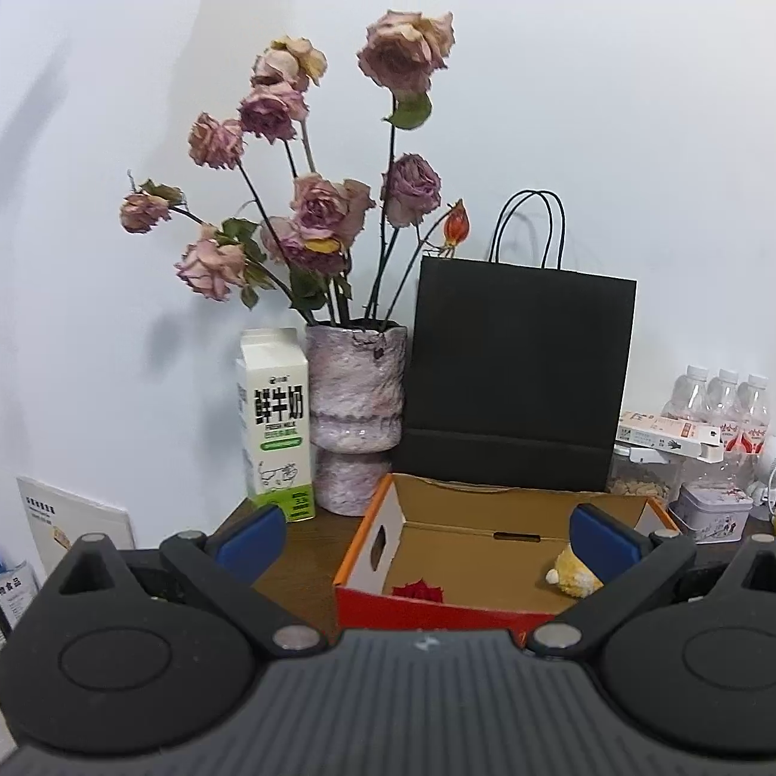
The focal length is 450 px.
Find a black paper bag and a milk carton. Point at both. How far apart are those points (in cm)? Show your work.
Black paper bag: pixel (514, 378), depth ~ 49.8 cm
Milk carton: pixel (273, 365), depth ~ 46.6 cm
Gap across the image ~ 26.8 cm
Depth gap = 49.8 - 46.6 = 3.2 cm
Distance = sqrt(gap across the image**2 + depth gap**2) = sqrt(26.8**2 + 3.2**2) = 27.0 cm
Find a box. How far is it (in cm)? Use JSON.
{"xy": [488, 545], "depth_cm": 50.6}
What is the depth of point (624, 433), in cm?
51.8
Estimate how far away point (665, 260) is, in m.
0.55
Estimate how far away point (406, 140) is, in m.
0.54
